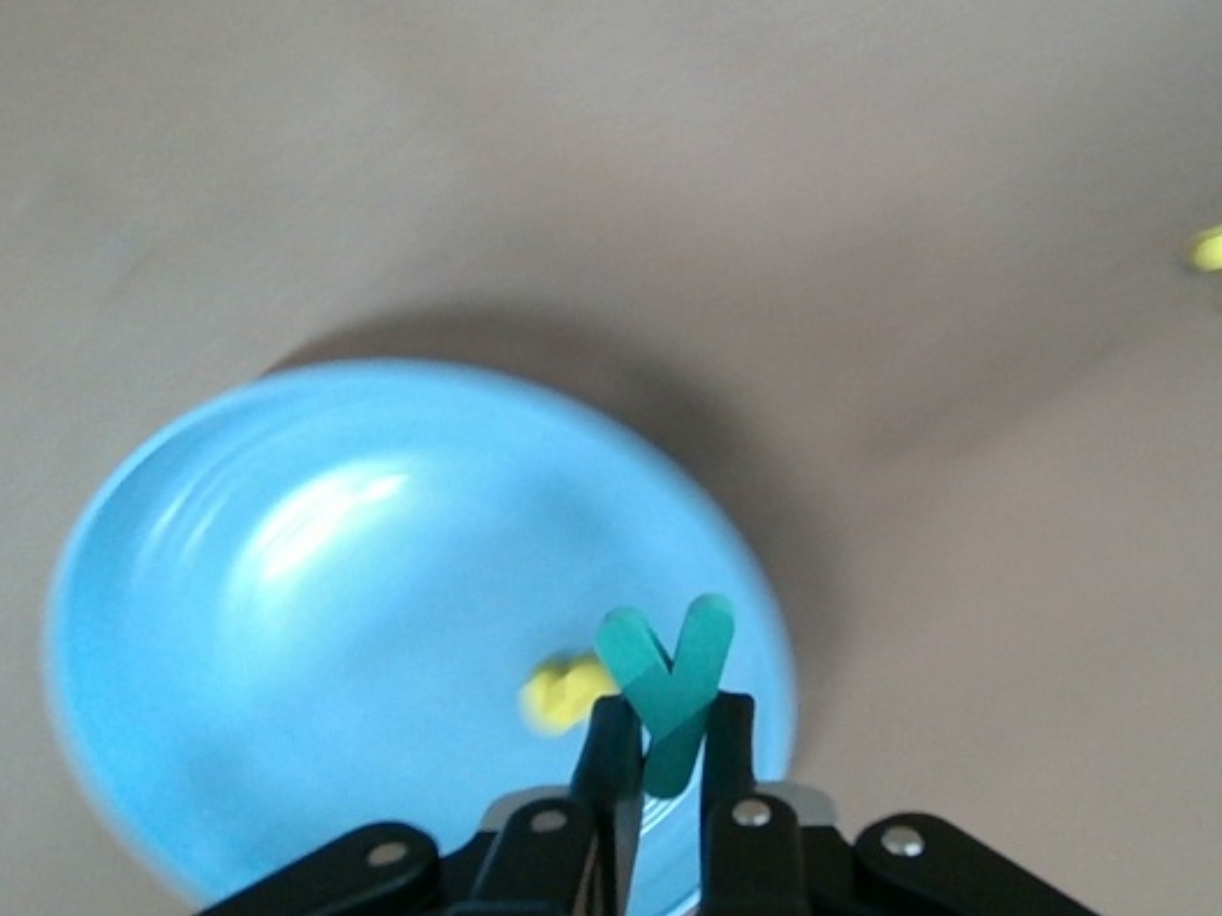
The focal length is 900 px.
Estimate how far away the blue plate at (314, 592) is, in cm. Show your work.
True span ≈ 18.6 cm
Edge pixels: (46, 680), (733, 530)
Span in pixels = √((733 − 46)² + (680 − 530)²) = 703 px
Depth = focal length × true span ÷ span in pixels = 900 × 18.6 ÷ 703 = 23.8 cm
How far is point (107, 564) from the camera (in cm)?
23.3
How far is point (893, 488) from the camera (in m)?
0.24
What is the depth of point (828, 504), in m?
0.24
